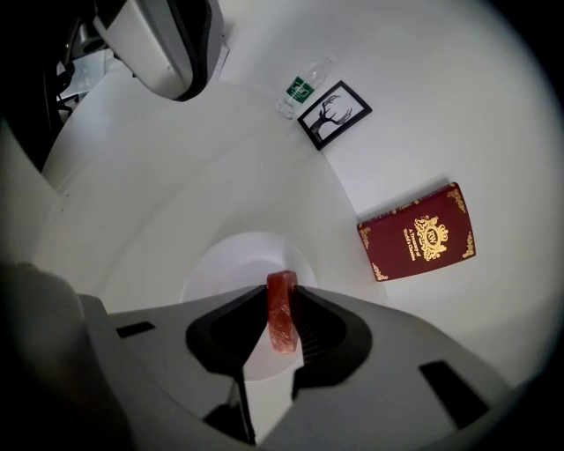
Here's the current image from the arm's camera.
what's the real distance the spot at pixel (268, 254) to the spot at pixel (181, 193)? 11.6 cm
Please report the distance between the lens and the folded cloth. no folded cloth in this image
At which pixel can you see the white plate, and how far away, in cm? (219, 265), 11.4 cm
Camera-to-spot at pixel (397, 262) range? 26.9 cm
